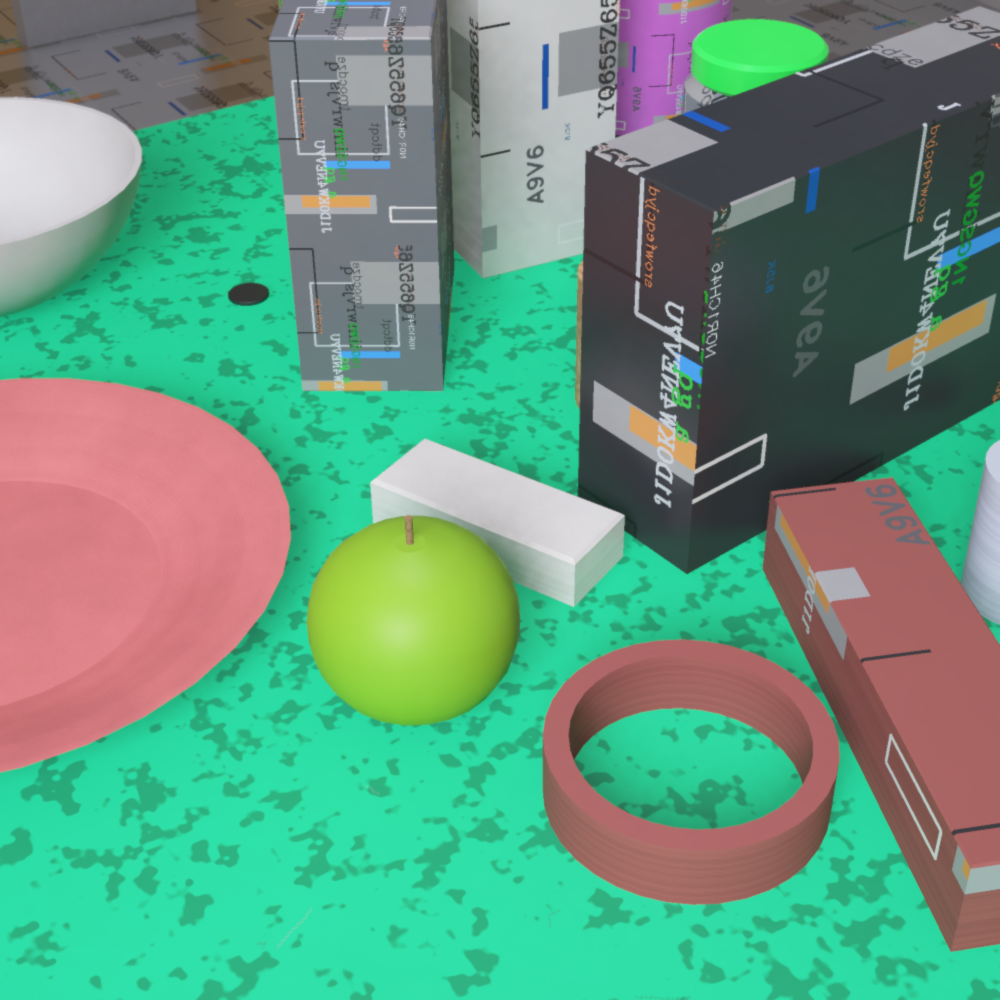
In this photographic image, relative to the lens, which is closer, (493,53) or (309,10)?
(309,10)

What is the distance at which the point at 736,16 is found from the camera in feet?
11.859

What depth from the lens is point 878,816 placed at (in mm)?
517

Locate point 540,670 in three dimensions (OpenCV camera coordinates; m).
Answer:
(0.014, 0.060, 0.573)

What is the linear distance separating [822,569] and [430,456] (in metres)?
0.164

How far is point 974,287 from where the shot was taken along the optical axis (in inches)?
25.54

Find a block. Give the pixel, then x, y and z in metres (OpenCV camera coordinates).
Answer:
(508, 517), at (0.003, 0.006, 0.607)

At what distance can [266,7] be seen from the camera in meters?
3.688

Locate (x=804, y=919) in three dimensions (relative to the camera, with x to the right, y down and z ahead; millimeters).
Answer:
(90, 124, 484)

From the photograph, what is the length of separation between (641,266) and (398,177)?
138 mm

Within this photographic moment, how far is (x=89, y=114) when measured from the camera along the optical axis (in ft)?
2.684

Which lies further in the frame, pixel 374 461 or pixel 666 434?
pixel 374 461

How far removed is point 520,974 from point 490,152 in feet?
1.365

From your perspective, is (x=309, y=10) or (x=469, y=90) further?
(x=469, y=90)

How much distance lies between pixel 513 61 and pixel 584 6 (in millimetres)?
41

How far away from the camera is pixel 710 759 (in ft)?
1.763

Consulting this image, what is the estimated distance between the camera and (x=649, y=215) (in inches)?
21.65

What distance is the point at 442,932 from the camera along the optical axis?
18.97 inches
